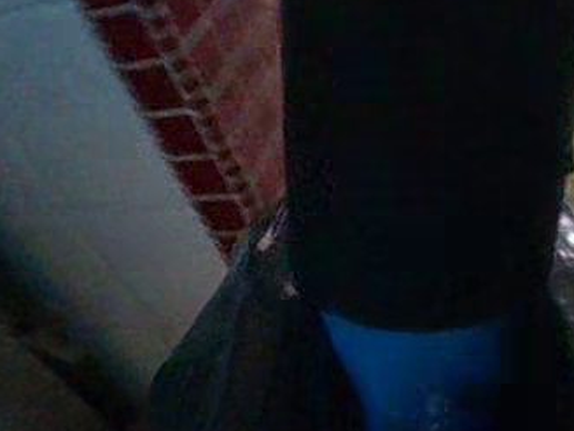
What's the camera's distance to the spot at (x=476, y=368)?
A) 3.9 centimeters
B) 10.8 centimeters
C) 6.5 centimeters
C)
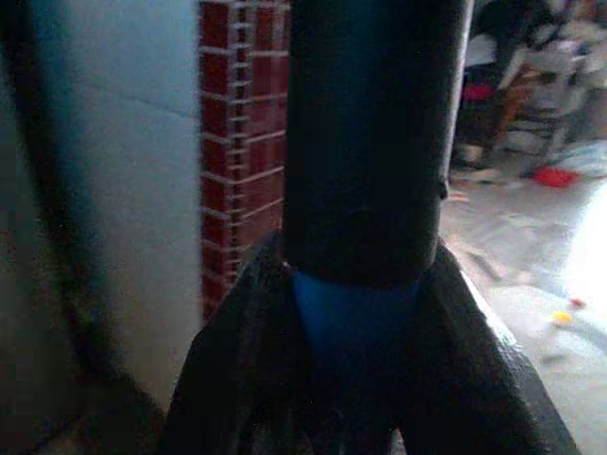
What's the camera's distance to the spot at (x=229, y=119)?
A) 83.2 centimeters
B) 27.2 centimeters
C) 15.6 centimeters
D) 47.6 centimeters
D)
